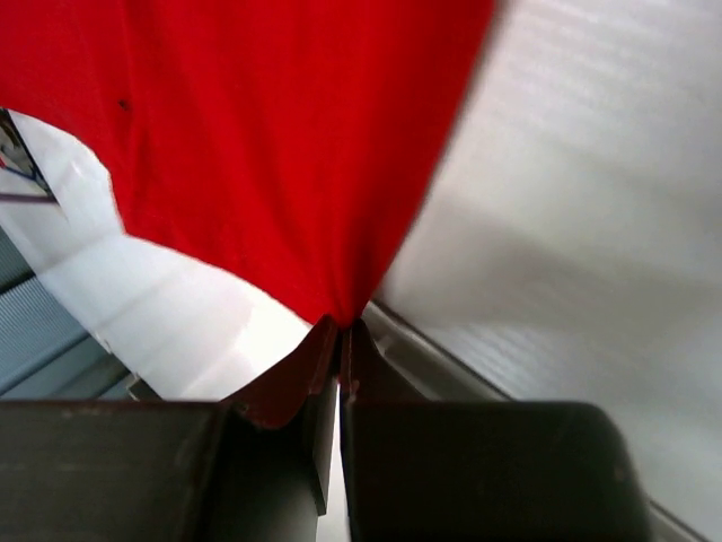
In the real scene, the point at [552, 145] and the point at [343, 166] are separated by 48 mm, point to point.
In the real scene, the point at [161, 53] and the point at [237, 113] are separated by 35 mm, point to point.
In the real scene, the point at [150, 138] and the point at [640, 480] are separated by 192 mm, point to point.
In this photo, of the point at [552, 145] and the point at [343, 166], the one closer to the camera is the point at [552, 145].
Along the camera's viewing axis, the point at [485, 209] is 97 mm out.
